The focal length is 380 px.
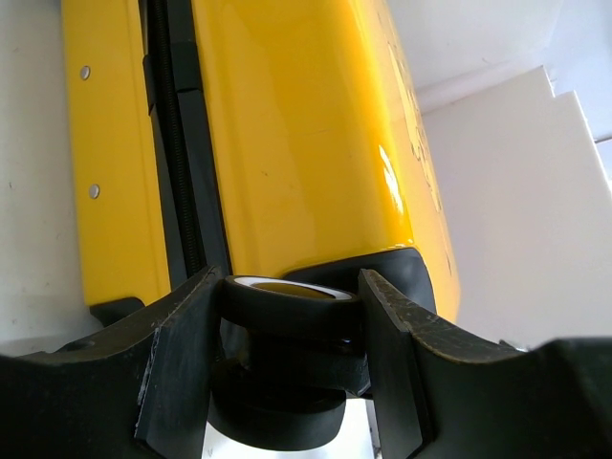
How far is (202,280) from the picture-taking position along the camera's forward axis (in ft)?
0.41

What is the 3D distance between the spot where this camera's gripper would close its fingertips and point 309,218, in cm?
4.4

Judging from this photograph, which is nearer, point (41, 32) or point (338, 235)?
point (338, 235)

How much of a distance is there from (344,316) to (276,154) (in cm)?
10.4

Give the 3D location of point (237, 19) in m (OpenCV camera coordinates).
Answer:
(-0.042, -0.126, 0.217)

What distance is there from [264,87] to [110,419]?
0.18 meters

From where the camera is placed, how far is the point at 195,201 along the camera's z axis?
0.704ft

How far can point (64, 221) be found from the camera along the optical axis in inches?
10.14

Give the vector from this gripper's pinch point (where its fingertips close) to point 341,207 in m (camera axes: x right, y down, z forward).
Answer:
(0.022, -0.030, 0.030)

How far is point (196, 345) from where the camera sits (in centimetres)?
10.6

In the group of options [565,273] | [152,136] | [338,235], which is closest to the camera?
[338,235]

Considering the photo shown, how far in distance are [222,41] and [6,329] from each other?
209 mm

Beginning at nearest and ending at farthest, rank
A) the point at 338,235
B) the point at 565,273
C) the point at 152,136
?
the point at 338,235
the point at 152,136
the point at 565,273

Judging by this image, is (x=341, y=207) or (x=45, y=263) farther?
(x=45, y=263)

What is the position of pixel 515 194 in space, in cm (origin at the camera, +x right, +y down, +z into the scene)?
(43.2, -8.4, 77.4)

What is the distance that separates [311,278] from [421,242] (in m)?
0.07

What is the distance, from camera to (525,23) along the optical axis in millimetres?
701

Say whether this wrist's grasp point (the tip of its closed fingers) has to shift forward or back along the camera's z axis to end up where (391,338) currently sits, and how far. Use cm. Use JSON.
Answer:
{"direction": "back", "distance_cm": 5.6}

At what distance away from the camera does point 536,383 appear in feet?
0.13

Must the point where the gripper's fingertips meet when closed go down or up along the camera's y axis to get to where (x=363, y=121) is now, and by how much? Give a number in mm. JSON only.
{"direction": "up", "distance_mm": 72}

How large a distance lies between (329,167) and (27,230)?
0.20 meters

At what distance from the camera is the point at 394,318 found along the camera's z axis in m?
0.09

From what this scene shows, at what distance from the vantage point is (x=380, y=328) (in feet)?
0.35

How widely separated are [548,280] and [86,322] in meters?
0.77

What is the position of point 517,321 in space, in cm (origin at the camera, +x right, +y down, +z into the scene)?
(41.0, 17.0, 72.7)

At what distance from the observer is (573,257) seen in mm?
704

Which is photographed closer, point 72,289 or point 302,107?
point 302,107
